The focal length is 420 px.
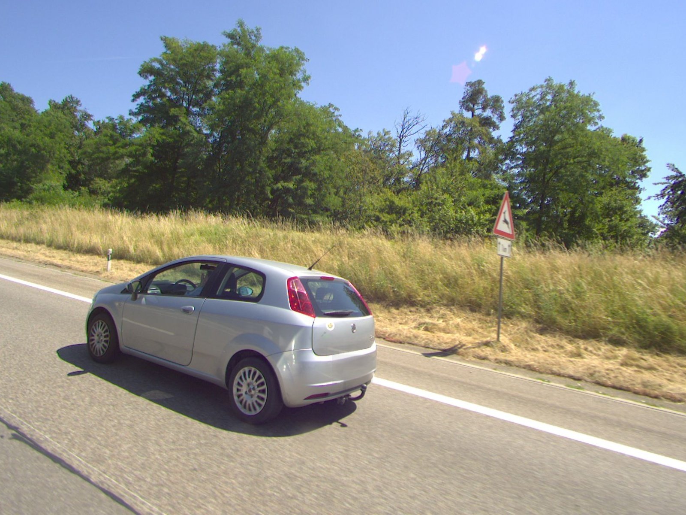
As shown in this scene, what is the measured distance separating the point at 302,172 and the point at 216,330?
1294 inches

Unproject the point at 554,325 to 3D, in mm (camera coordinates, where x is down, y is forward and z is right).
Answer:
(1559, 10001, 5040)

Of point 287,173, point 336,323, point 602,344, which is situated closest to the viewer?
point 336,323

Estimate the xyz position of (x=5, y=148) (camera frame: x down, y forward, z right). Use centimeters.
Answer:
(-1362, 5627, -4408)

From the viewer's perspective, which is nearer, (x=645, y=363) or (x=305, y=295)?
(x=305, y=295)

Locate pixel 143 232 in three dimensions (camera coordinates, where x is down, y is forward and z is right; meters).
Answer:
(-1.18, 20.94, -9.79)

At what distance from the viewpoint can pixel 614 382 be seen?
7.64 m

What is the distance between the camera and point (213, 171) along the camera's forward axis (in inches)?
1298

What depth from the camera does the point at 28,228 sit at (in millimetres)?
26255

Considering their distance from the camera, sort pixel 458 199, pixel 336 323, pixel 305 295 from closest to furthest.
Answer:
pixel 336 323 → pixel 305 295 → pixel 458 199

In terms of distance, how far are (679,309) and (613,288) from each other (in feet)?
4.33

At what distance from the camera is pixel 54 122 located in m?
59.7

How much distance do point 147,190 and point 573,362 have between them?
118 feet

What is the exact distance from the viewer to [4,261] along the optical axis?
1875 cm

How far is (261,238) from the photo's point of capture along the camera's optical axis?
56.4ft

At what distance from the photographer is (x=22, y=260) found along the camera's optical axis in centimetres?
2042

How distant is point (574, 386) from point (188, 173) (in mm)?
31826

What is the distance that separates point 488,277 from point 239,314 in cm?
908

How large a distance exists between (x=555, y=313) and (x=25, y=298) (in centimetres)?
1217

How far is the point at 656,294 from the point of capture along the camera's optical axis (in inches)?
382

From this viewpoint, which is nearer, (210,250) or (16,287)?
(16,287)

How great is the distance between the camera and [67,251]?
72.3 ft

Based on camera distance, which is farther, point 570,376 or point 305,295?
point 570,376
